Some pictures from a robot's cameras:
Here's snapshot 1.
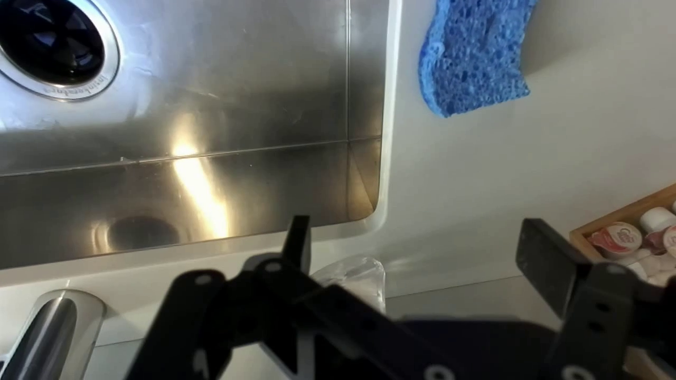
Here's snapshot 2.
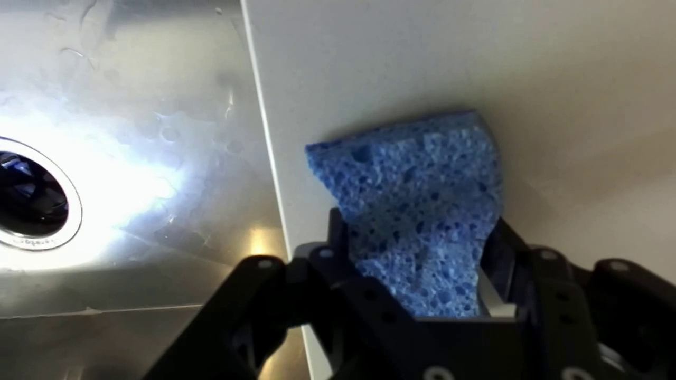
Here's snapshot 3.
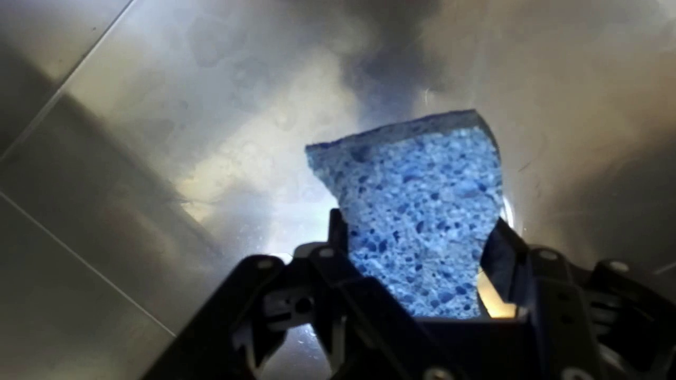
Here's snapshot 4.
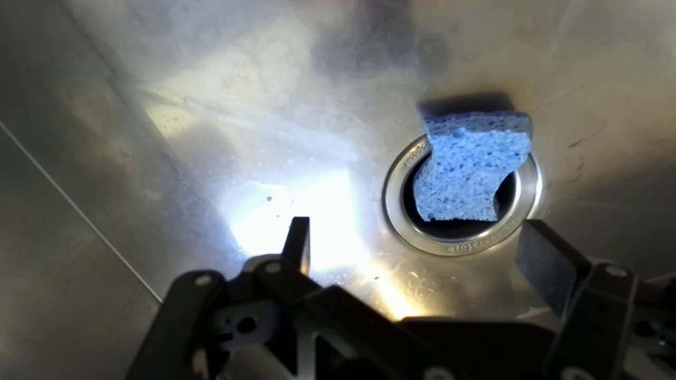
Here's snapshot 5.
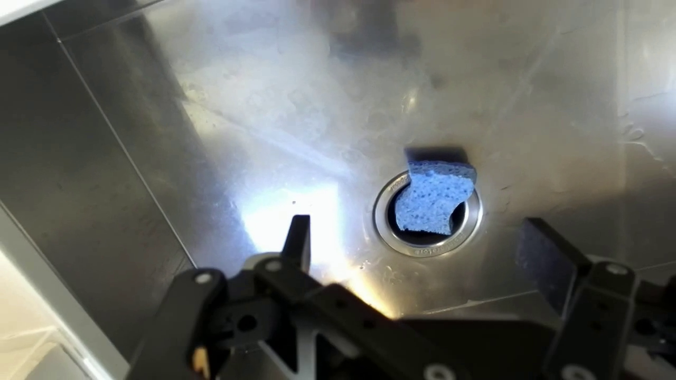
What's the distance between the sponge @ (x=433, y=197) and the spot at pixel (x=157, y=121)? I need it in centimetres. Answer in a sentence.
In the real scene, the sponge @ (x=433, y=197) and the spot at pixel (x=157, y=121) are separated by 29.3cm, point to point.
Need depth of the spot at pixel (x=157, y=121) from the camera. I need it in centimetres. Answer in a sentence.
The camera is separated from the spot at pixel (x=157, y=121) by 38.8cm.
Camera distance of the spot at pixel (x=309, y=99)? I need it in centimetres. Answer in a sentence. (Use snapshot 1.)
The camera sees the spot at pixel (x=309, y=99) at a depth of 44.0cm.
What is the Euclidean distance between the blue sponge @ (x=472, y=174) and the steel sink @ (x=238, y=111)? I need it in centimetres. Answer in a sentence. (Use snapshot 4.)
From the blue sponge @ (x=472, y=174) to the steel sink @ (x=238, y=111) it is 17.3cm.
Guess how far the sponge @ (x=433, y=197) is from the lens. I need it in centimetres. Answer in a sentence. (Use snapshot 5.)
The camera sees the sponge @ (x=433, y=197) at a depth of 41.2cm.
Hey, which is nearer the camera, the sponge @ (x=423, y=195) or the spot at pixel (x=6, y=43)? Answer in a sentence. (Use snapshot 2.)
Weighing the sponge @ (x=423, y=195) against the spot at pixel (x=6, y=43) for camera distance, the nearer is the sponge @ (x=423, y=195).
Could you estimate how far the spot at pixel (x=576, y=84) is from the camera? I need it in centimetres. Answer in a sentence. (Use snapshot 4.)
From the lens, the spot at pixel (x=576, y=84) is about 25.5cm away.
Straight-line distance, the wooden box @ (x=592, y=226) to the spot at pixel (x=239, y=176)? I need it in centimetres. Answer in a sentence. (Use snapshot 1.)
The distance of the wooden box @ (x=592, y=226) from the spot at pixel (x=239, y=176) is about 38.1cm.
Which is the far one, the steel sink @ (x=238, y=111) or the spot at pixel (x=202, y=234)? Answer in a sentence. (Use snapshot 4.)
Seen from the camera, of the steel sink @ (x=238, y=111) and the spot at pixel (x=202, y=234) the further one is the spot at pixel (x=202, y=234).
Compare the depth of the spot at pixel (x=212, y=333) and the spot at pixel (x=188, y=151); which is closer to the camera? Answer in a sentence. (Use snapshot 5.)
Comparing how far the spot at pixel (x=212, y=333) and the spot at pixel (x=188, y=151) are from the camera, the nearer is the spot at pixel (x=212, y=333).
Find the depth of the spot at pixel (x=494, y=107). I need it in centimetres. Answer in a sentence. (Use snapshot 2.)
From where the picture was taken, the spot at pixel (x=494, y=107) is about 14.0cm away.
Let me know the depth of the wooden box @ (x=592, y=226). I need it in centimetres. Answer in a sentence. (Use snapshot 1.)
From where the picture was taken, the wooden box @ (x=592, y=226) is about 40.1cm away.
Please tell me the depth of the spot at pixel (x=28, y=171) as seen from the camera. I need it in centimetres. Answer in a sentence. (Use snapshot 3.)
The spot at pixel (x=28, y=171) appears at a camera distance of 33.3cm.
